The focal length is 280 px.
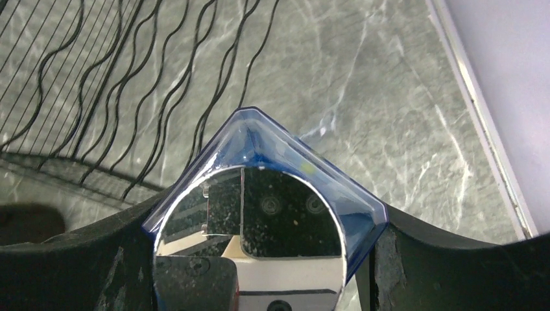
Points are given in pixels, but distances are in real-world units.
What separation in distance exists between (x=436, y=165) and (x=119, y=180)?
40.8 centimetres

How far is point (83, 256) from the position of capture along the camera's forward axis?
0.07 meters

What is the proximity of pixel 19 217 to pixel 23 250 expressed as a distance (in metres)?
0.41

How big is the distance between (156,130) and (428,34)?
1.281 ft

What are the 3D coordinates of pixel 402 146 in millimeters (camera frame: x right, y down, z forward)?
(159, -10, 364)

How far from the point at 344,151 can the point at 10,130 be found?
43.9 cm

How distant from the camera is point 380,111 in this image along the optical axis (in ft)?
1.22

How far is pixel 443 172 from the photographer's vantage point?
0.36 metres

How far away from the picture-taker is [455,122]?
1.209 ft

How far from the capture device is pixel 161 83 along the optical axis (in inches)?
14.74

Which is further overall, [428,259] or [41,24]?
[41,24]

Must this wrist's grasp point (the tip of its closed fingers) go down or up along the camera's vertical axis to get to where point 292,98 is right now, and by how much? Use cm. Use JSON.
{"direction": "up", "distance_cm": 9.3}

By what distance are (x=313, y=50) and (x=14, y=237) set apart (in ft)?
1.48

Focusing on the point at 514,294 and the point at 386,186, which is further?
the point at 386,186

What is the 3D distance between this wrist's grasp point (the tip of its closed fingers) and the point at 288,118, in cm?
23.0

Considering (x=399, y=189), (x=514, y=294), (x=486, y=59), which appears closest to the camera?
(x=514, y=294)

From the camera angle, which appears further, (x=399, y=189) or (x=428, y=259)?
(x=399, y=189)

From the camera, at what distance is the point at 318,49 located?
1.255 ft

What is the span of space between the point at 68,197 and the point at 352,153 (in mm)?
368

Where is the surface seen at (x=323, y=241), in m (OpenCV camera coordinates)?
(0.014, 0.027, 0.087)

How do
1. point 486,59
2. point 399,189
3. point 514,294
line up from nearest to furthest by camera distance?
point 514,294 < point 399,189 < point 486,59

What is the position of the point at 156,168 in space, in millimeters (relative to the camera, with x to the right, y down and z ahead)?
(-158, 18, 359)

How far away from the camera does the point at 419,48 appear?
38.3cm

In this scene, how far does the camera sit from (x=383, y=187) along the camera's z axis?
357mm

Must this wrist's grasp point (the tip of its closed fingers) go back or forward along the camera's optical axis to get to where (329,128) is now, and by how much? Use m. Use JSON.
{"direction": "forward", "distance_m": 0.218}

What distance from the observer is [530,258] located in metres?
0.04

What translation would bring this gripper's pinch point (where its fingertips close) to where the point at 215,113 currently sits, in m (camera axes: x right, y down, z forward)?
(-0.080, -0.073, 0.220)
